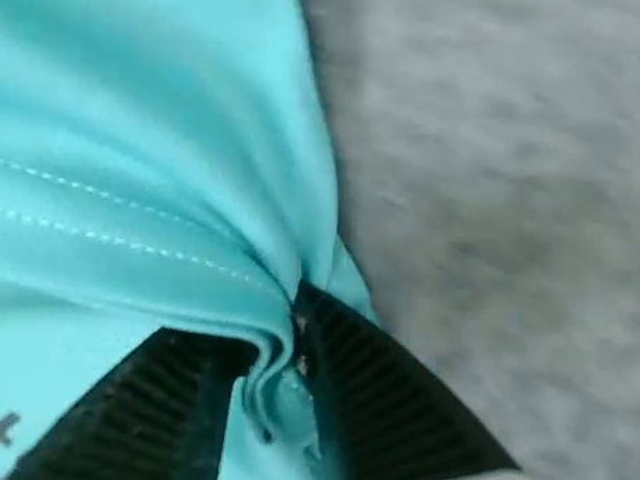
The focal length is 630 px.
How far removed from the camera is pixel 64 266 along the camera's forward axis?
0.383 feet

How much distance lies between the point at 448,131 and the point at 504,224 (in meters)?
0.025

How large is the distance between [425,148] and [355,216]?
21 millimetres

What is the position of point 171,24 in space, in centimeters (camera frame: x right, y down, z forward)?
(-2.5, -3.7, 10.6)

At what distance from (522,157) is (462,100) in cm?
1.8

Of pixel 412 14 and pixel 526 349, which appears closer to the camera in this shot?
pixel 412 14

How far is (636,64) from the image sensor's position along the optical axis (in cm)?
12.1

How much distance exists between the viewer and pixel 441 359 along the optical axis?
153mm

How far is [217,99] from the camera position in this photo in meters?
0.111

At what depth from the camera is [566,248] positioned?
13.9 cm

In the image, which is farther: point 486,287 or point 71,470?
point 486,287

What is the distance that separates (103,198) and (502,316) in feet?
0.300

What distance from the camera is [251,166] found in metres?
0.114

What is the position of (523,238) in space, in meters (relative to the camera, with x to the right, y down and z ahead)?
(0.045, 0.000, 0.139)

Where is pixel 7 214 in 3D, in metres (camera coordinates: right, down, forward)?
(-0.057, -0.005, 0.116)

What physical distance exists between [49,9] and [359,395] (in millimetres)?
81

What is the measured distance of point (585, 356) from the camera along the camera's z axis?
152 millimetres

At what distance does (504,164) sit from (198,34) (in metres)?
0.067

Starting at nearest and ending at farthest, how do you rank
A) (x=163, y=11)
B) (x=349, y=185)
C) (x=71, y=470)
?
(x=71, y=470) → (x=163, y=11) → (x=349, y=185)

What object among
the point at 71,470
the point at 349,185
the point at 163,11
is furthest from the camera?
the point at 349,185

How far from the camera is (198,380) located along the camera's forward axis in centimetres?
10.1

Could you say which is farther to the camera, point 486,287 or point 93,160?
point 486,287

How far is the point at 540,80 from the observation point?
0.403 feet
